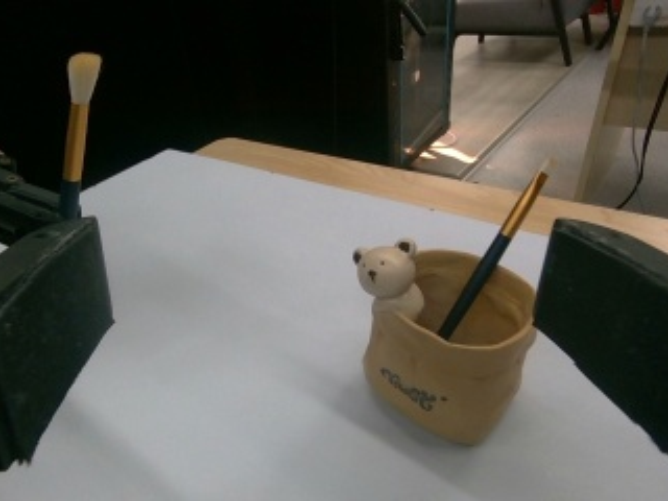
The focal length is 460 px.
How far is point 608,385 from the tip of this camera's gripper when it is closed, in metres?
0.059

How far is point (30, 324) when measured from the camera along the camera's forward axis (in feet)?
0.205

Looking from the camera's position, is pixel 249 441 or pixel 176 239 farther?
pixel 176 239

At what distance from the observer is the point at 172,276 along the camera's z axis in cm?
38.6

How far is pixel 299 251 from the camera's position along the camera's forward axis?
401mm

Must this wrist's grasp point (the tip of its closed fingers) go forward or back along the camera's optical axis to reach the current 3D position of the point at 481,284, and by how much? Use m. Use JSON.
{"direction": "forward", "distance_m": 0.127}

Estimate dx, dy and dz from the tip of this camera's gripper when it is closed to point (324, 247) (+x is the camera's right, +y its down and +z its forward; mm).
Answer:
(-9, -9, 289)

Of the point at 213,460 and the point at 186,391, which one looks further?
the point at 186,391

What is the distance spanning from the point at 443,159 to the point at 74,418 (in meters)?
1.923

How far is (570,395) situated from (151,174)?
1.654 ft

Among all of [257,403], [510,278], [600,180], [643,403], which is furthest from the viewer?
[600,180]

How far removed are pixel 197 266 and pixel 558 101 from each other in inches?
99.26

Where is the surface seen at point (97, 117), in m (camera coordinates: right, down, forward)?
(-0.638, -0.358, 1.168)

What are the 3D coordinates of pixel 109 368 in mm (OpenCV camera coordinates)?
(-158, 83, 306)

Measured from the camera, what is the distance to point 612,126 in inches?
56.71

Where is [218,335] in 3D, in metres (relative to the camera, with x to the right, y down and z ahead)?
(-0.085, 0.061, 0.325)

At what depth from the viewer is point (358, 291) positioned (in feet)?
1.156

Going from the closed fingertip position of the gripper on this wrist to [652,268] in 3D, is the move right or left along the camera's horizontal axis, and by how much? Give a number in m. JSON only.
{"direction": "right", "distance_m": 0.050}

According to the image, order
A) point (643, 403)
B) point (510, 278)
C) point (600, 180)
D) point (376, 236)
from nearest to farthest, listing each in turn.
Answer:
point (643, 403)
point (510, 278)
point (376, 236)
point (600, 180)

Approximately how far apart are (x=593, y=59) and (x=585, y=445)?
3.304 metres

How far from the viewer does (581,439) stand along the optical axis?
24.3cm

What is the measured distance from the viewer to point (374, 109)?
152.2 centimetres

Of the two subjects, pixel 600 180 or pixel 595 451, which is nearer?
pixel 595 451

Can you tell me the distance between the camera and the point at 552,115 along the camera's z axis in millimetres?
2288

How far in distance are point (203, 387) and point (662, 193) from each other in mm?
1880

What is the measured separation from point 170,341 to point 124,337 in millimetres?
39

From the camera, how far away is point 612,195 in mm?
1649
